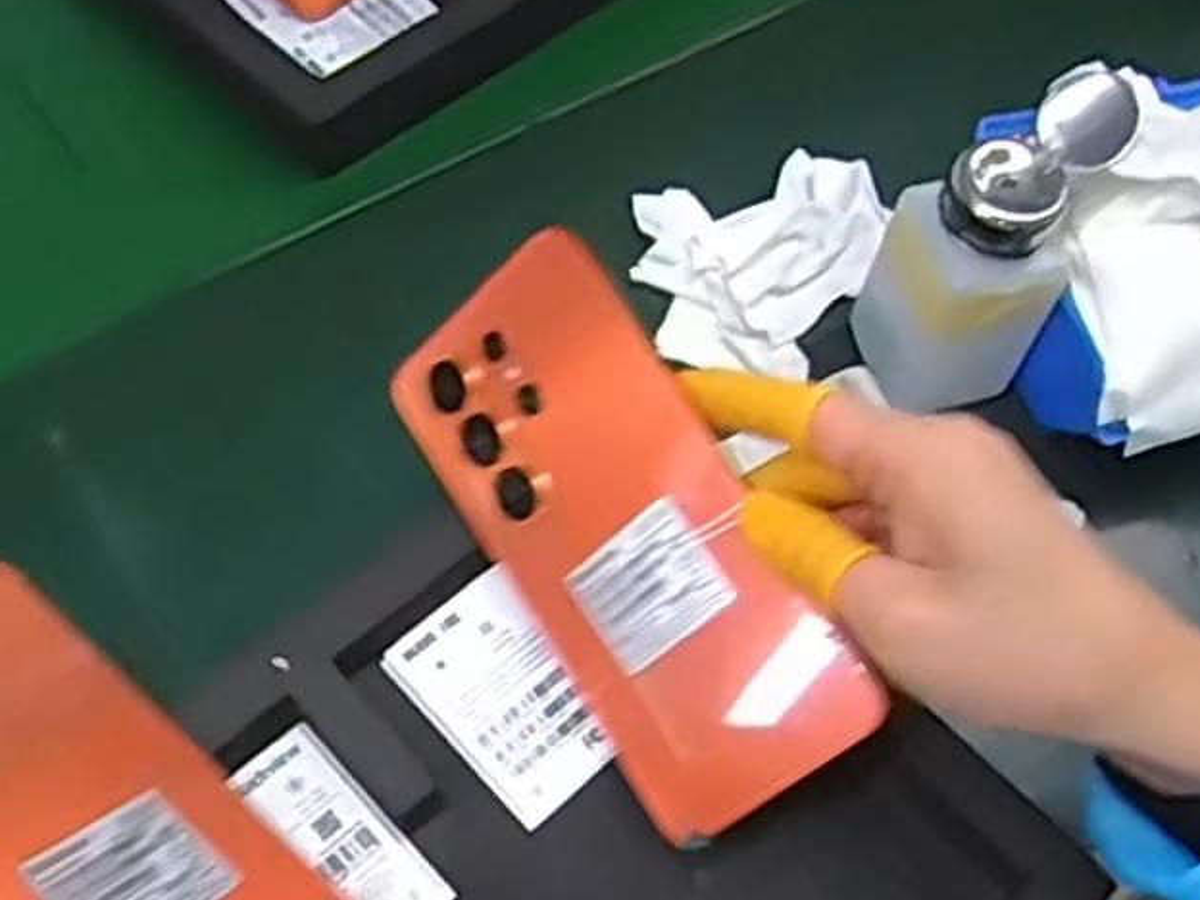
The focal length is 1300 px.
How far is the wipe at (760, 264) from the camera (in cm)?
53.3
